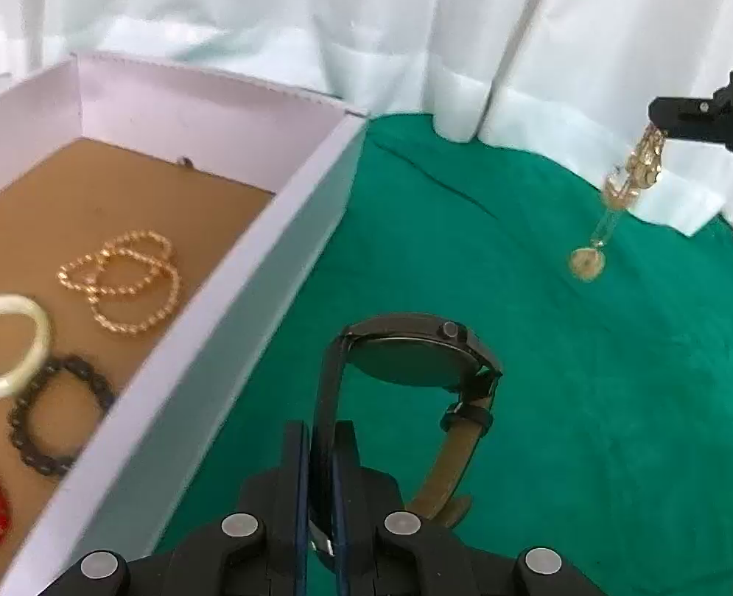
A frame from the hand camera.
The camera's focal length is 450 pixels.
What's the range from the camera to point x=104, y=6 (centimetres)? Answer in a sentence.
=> The range from the camera to point x=104, y=6 is 42.7cm.
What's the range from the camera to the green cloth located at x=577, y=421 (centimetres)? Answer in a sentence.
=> The range from the camera to the green cloth located at x=577, y=421 is 31.8cm.
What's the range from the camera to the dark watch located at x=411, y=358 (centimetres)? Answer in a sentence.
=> The range from the camera to the dark watch located at x=411, y=358 is 13.8cm.
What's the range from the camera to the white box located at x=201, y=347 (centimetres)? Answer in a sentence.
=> The range from the camera to the white box located at x=201, y=347 is 16.9cm.
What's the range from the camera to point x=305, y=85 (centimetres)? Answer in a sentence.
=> The range from the camera to point x=305, y=85 is 55.9cm.
